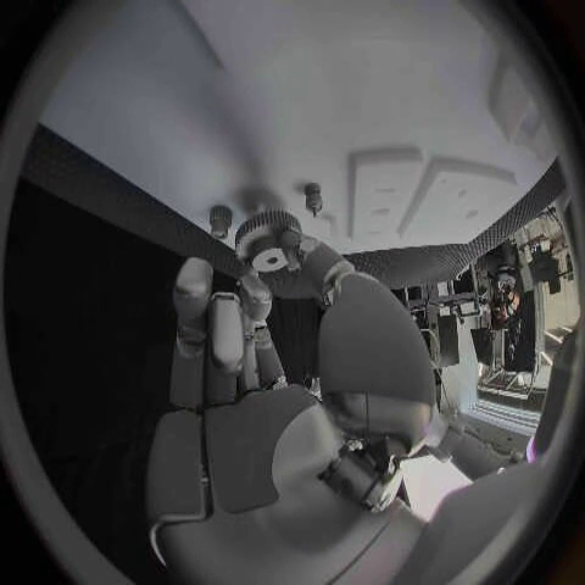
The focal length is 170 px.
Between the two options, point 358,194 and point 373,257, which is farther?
point 373,257

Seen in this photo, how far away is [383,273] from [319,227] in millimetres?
262

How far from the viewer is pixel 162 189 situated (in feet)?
0.341

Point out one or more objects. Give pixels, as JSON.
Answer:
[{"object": "grey toothed gear", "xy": [272, 238]}]

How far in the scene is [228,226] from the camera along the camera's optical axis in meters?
0.143

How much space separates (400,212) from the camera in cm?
13.5

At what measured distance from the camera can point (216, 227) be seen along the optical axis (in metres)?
0.136

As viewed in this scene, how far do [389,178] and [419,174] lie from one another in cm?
2.7

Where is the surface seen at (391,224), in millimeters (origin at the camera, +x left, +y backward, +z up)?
(-116, -157, 60)

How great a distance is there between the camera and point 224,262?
0.278 m

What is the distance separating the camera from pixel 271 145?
8.8cm

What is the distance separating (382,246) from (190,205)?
0.249 m

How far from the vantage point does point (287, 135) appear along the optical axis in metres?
0.082

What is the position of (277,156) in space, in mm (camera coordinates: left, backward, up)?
(7, -96, 72)

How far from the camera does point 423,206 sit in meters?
0.119

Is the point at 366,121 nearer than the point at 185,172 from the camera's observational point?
Yes

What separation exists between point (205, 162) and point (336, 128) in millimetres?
88

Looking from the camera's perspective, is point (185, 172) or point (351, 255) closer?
point (185, 172)
